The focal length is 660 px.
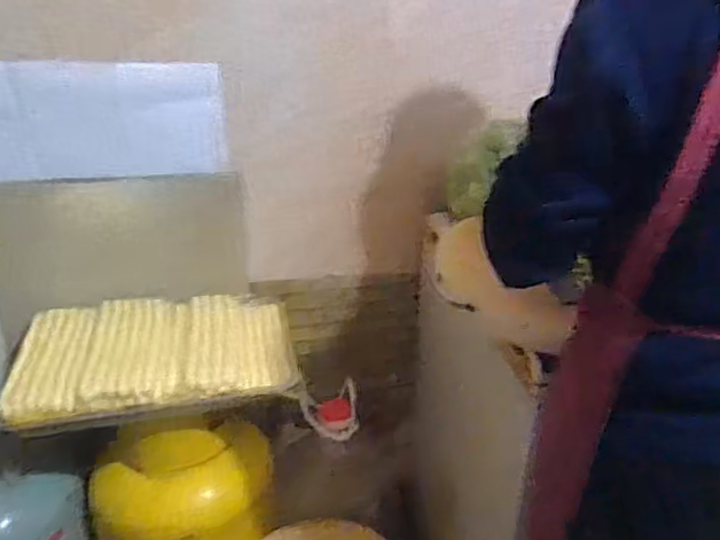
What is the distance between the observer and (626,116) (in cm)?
55.2

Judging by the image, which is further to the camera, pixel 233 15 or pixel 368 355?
pixel 368 355

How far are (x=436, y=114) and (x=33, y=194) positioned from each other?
0.711 metres

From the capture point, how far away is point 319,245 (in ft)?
4.519

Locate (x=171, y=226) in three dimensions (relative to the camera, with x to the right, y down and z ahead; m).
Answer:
(-0.325, -0.074, 1.274)

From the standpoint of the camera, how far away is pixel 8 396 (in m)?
1.036

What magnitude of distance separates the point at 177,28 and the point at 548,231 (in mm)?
827

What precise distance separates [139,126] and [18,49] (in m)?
0.191

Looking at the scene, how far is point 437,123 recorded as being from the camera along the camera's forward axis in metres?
1.321

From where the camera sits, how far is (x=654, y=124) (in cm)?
54.7

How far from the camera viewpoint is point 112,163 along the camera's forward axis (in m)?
1.222

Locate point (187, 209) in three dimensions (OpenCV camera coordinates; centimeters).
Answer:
(-29.6, -10.5, 126.8)

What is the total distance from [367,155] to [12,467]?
2.640ft

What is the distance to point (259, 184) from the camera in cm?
131.9

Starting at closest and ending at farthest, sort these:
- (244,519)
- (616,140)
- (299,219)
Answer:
(616,140) < (244,519) < (299,219)

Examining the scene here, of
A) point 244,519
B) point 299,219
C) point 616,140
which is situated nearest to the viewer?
point 616,140

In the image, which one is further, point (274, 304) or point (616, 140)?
point (274, 304)

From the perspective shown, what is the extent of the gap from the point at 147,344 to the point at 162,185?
0.279 metres

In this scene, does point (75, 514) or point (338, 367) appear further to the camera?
point (338, 367)

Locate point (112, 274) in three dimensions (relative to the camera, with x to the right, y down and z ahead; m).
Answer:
(-0.429, 0.012, 1.292)

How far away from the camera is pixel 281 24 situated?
123.0 cm

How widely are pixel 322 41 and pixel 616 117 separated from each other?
791mm

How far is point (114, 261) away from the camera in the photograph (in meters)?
1.288
